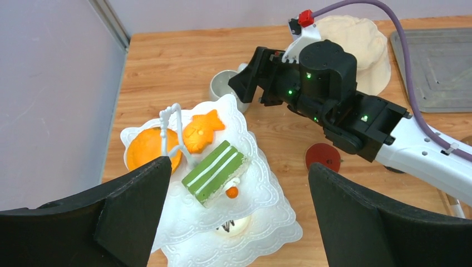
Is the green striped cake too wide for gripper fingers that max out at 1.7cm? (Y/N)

Y

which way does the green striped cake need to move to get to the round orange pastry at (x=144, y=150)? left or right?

left

